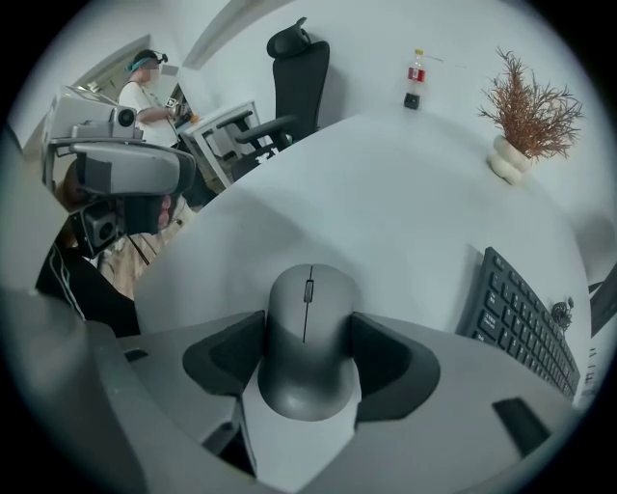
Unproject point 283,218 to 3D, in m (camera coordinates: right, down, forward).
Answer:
(-0.028, -0.029, 0.162)

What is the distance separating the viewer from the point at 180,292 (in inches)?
5.32

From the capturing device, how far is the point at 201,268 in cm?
14.6

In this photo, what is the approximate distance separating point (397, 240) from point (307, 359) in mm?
127

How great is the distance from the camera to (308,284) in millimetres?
99

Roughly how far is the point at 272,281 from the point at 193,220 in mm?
174

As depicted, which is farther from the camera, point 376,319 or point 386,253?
point 386,253

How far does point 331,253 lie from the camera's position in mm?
133

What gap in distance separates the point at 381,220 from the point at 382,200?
1.23 inches

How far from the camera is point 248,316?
7.8cm

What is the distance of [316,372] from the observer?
7.3 centimetres

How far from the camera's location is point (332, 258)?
0.429 feet

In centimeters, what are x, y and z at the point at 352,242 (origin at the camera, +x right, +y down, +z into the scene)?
(4.1, -0.2, 13.6)

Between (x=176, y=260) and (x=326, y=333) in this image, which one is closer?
(x=326, y=333)

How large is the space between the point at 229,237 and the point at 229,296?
70 millimetres

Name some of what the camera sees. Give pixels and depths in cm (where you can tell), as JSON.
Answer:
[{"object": "big white table", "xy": [386, 184], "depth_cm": 16.8}, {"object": "smooth grey plastic mouse", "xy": [307, 300], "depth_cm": 9.4}, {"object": "little bottle", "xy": [415, 78]}, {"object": "flat black keyboard", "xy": [525, 323]}]

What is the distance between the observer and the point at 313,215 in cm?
15.8

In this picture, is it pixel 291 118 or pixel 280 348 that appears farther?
pixel 291 118
